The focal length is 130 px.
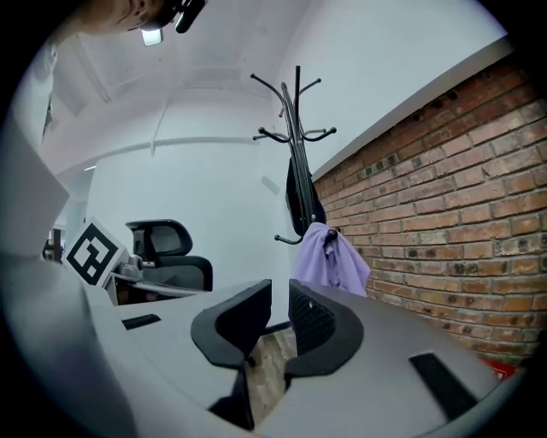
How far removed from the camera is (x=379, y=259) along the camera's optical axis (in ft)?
1.708

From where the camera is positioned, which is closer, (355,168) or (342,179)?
(355,168)

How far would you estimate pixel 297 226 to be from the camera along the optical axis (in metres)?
0.388

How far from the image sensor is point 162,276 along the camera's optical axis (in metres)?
0.393

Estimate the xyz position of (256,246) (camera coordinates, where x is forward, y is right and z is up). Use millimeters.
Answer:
(1208, -192, -276)

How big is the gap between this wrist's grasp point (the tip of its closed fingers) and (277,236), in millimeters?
336

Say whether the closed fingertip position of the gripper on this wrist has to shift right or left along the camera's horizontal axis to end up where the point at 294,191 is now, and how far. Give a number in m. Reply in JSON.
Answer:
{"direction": "right", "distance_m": 0.064}

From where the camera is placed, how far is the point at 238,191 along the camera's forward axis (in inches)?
48.61

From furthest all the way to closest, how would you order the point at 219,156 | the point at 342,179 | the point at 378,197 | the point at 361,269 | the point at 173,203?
the point at 219,156 > the point at 173,203 > the point at 342,179 > the point at 378,197 > the point at 361,269

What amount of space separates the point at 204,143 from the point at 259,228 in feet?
3.656

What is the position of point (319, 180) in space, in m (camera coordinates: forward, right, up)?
(0.969, 0.334, 0.293)

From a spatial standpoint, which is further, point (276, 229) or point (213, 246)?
point (276, 229)

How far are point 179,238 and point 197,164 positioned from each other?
1005 mm

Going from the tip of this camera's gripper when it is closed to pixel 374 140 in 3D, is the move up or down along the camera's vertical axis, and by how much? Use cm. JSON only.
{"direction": "up", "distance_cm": 43.2}

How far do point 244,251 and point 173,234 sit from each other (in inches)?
30.20

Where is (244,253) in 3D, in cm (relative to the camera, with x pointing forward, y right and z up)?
(116.6, -30.9, -33.5)

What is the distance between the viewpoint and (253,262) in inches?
46.39

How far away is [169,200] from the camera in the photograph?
3.363 ft

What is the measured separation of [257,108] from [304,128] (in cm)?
108.6

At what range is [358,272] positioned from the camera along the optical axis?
218 mm

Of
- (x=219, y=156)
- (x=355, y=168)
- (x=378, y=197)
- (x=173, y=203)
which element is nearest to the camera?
(x=378, y=197)

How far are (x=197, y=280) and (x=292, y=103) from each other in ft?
2.673

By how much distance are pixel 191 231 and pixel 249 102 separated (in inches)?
69.40

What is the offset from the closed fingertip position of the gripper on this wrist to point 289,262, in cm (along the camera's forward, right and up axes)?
(110.7, 12.7, -37.8)

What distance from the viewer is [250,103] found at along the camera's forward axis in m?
1.379

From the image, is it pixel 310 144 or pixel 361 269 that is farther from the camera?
pixel 310 144

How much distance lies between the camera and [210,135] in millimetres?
1184
